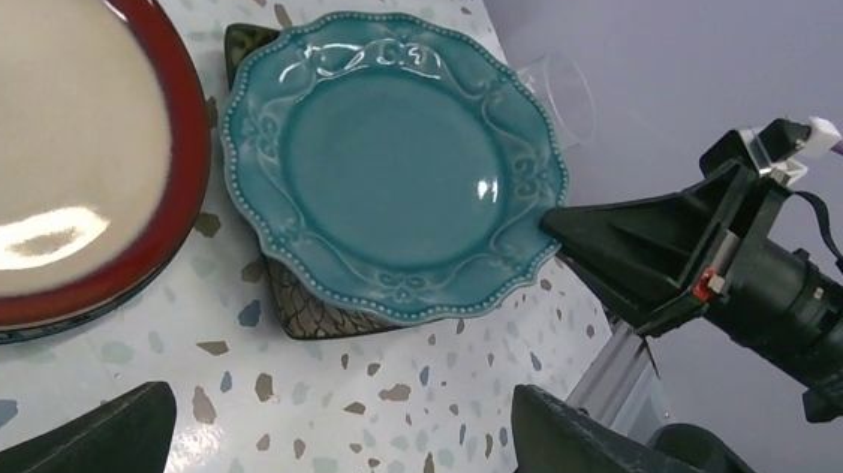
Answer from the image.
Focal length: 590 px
Is the blue-patterned plate @ column 396, row 166 to the gripper's left or to its right? Reply in plain English.
Answer:
Relative to the end effector, the blue-patterned plate @ column 396, row 166 falls on the right.
How far away along the pointing direction is the blue-patterned plate @ column 396, row 166 from the gripper fingertips? Reply in plain English.
Answer:
The forward offset of the blue-patterned plate @ column 396, row 166 from the gripper's fingertips along the gripper's pointing direction is 20.8cm.
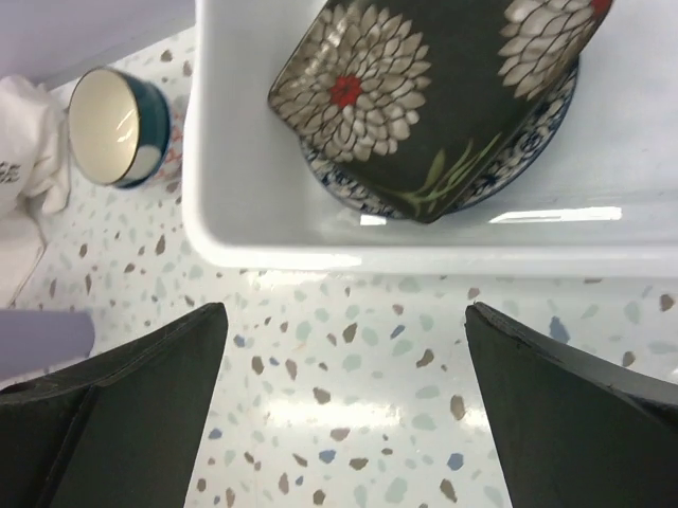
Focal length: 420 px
Is the blue-patterned plate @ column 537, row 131 to the gripper's left or to its right? Reply in plain English.
Answer:
Relative to the end effector, the blue-patterned plate falls on the right.
How far away along the pointing direction is the blue-patterned plate from the gripper fingertips? Reply in plain English.
Answer:
The forward offset of the blue-patterned plate from the gripper's fingertips along the gripper's pointing direction is 16.1cm.
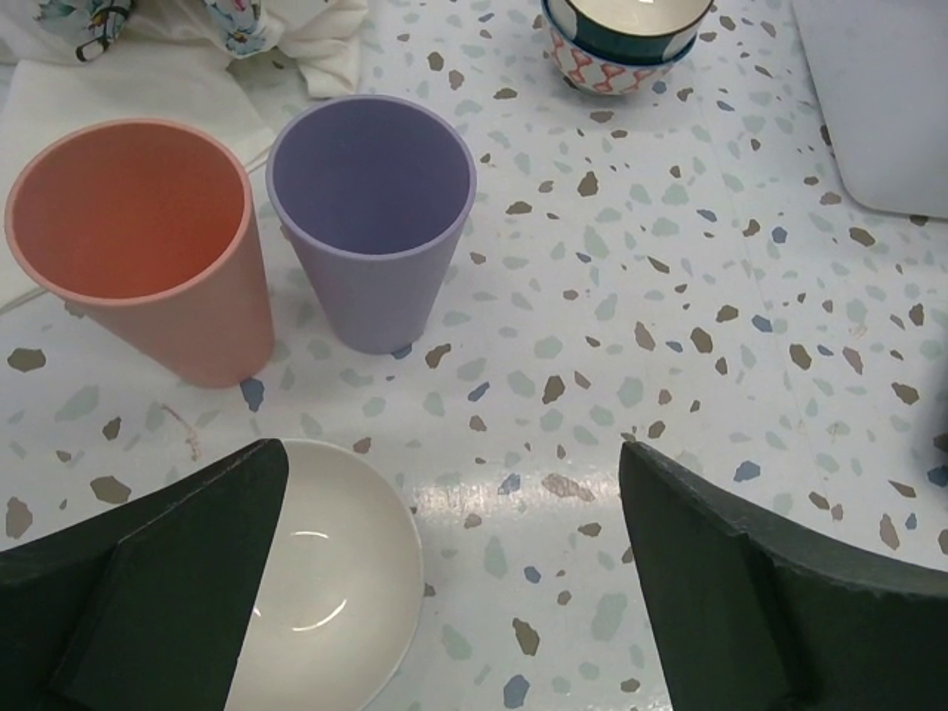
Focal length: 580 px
Is the orange cup @ column 134, row 221 to the gripper's left or to its right? Reply in plain English.
Answer:
Relative to the end effector, the orange cup @ column 134, row 221 falls on the left.
How far away along the pointing direction is the purple cup @ column 371, row 174 from the gripper fingertips? Reply in plain English.
Answer:
The forward offset of the purple cup @ column 371, row 174 from the gripper's fingertips along the gripper's pointing direction is 18.2cm.
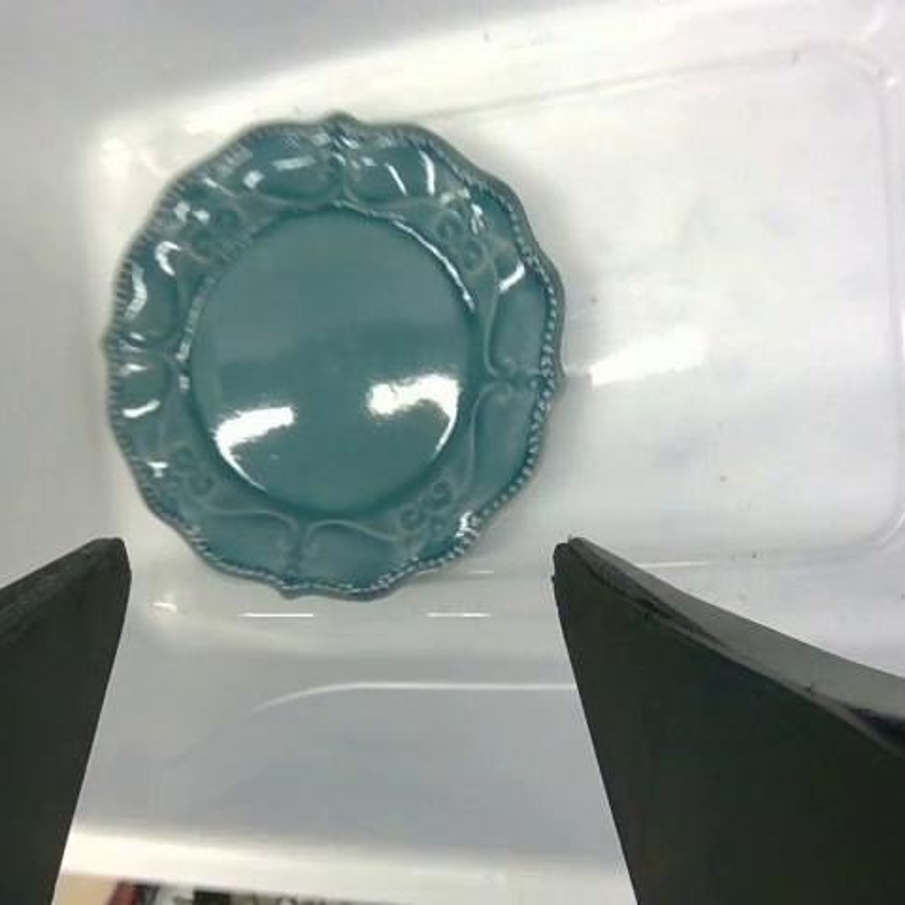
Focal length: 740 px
How far away along the pointing direction is the teal scalloped plate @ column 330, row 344 from the gripper fingertips? Reply in plain English.
Answer:
The forward offset of the teal scalloped plate from the gripper's fingertips along the gripper's pointing direction is 17.2cm.
